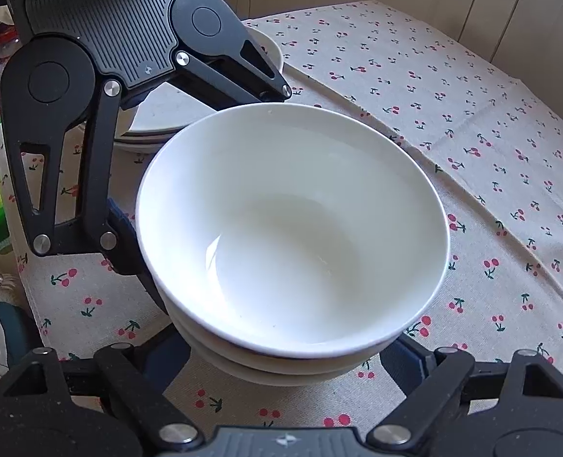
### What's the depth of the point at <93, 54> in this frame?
12.1 centimeters

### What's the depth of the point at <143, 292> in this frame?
19.3 centimeters

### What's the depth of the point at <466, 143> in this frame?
30.0 centimeters

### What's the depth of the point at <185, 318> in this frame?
8.9 centimeters

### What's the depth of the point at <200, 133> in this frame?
12.9 centimeters

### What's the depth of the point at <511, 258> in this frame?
22.6 centimeters

